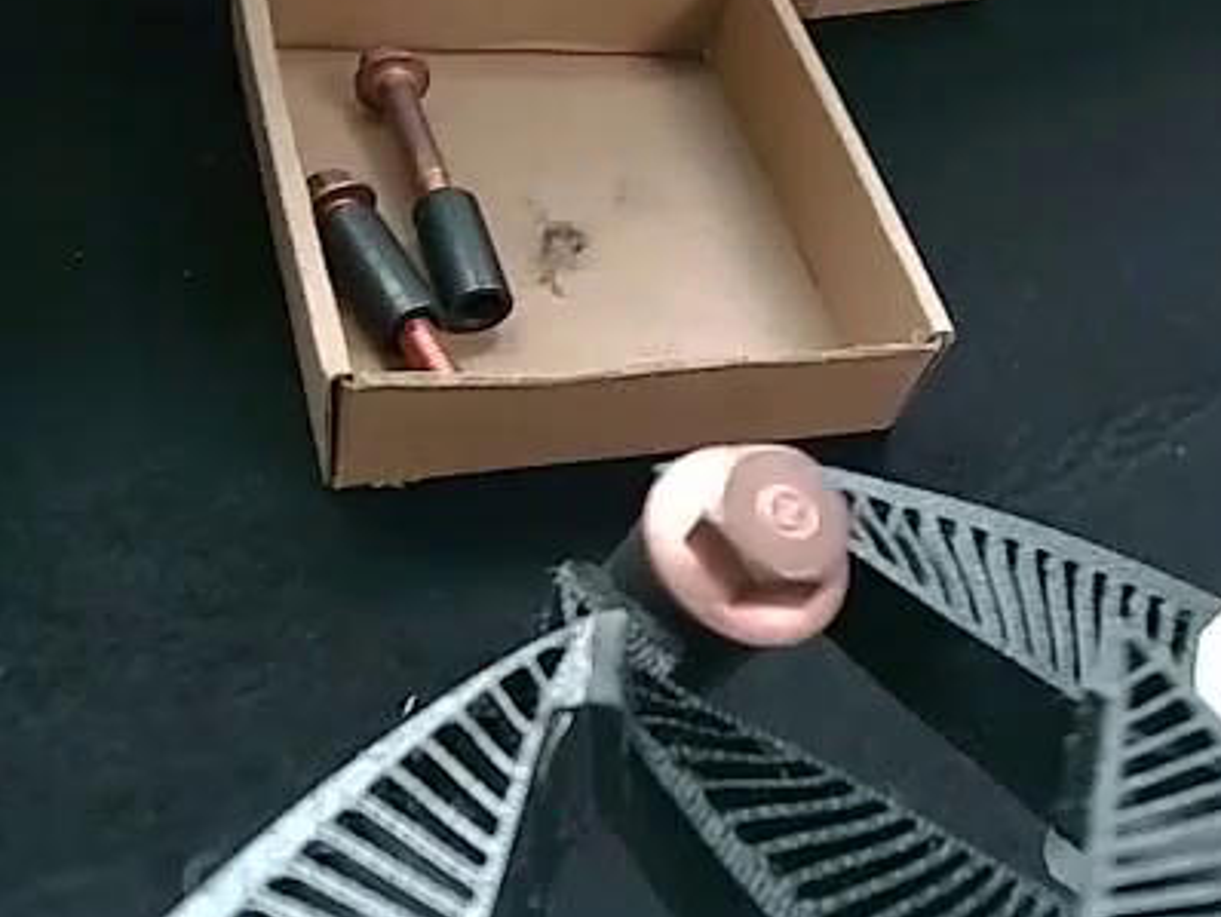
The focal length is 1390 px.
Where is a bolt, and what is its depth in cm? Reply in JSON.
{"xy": [750, 547], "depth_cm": 12.4}
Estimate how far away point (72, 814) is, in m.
0.27
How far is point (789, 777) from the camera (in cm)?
12.0
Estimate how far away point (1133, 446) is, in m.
0.43
